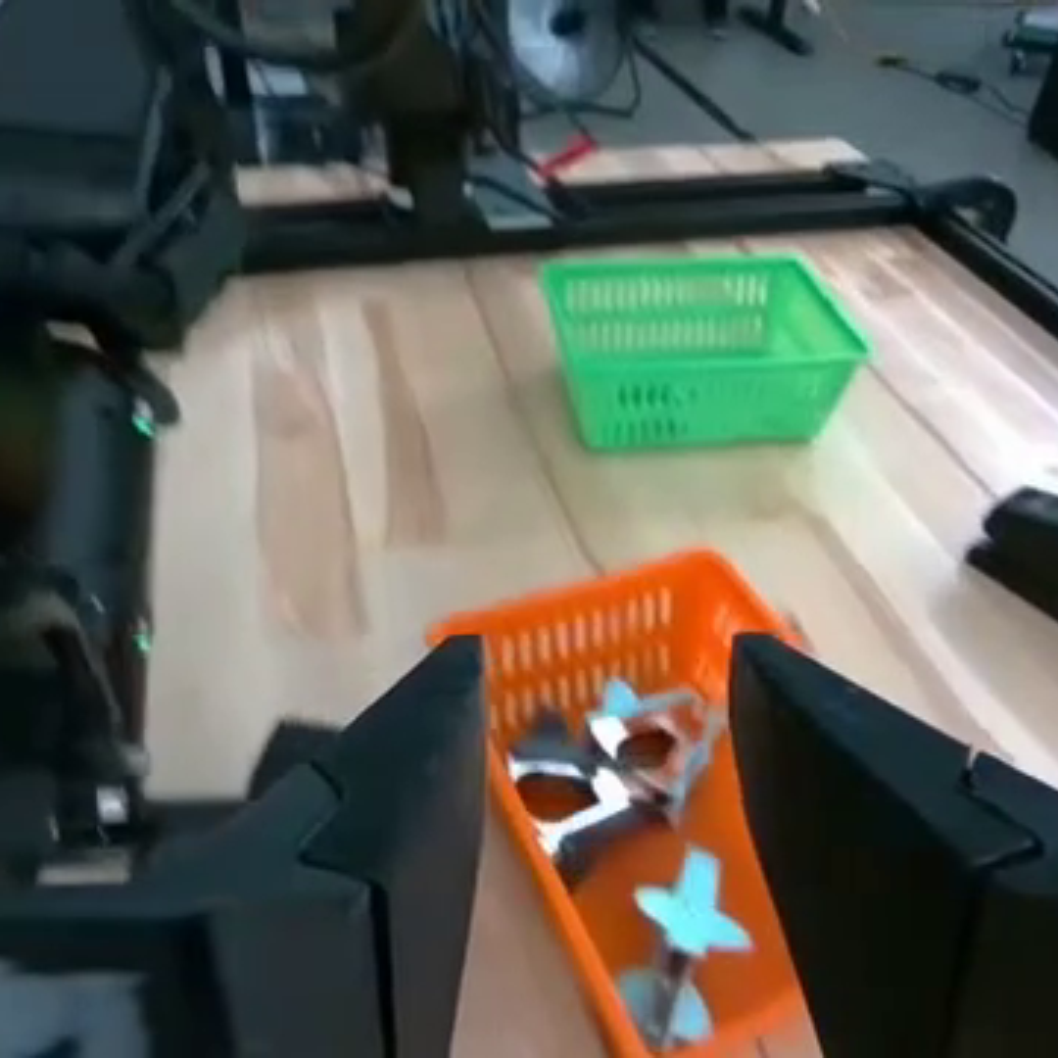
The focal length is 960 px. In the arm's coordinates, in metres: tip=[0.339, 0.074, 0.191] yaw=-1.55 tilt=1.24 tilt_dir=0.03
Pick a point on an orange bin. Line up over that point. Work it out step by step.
Orange bin: pixel (603, 633)
Going straight down, the gripper lands: below the image
Error right in the image: about 0.011 m
Error up in the image: about 0.170 m
Image right, in the arm's axes = (cos(yaw), sin(yaw)) = (cos(-1.55), sin(-1.55)) = (0.021, -1.000)
Image up, in the arm's axes = (-sin(yaw), cos(yaw)) = (1.000, 0.021)
Move = error right * image right + error up * image up = 0.011 * (0.021, -1.000) + 0.170 * (1.000, 0.021) = (0.170, -0.007) m
New position = tip + move = (0.339, 0.074) + (0.170, -0.007) = (0.509, 0.067) m
Length of the move = sqrt(0.170^2 + (-0.007)^2) = 0.170 m
Lined up before the move (within 0.02 m)? 0.170 >= 0.02, so no
